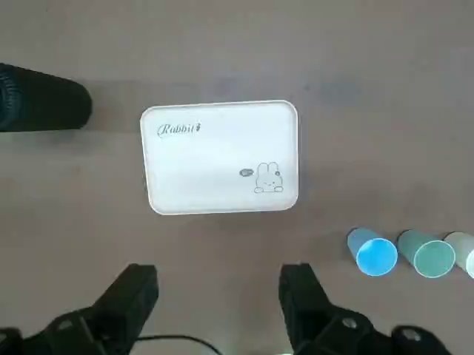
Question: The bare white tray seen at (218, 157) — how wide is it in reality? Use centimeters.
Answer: Around 22 cm, I'd say.

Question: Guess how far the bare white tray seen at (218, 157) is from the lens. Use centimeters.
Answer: The camera is 58 cm from the bare white tray seen at (218, 157).

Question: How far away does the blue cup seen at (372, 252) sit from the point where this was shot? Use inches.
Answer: I'd estimate 21 in.

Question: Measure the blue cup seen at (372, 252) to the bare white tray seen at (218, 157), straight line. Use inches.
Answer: It comes to 14 in.

